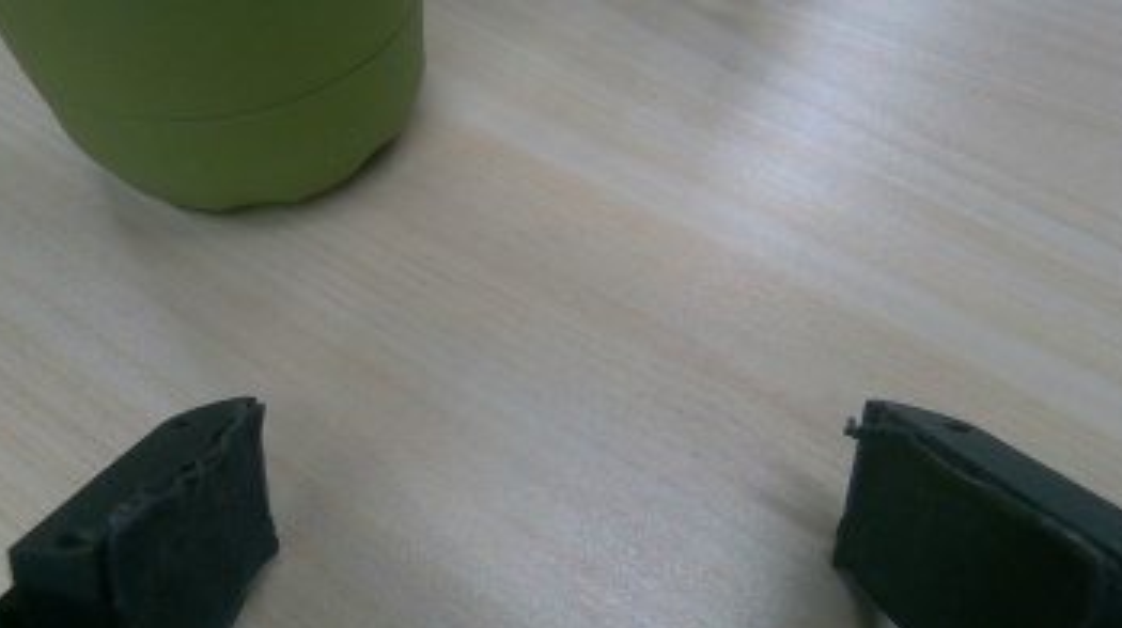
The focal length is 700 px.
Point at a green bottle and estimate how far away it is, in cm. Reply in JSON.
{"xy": [232, 100], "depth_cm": 10.5}
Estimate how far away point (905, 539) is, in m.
0.077
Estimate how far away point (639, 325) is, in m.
0.121
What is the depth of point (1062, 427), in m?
0.113
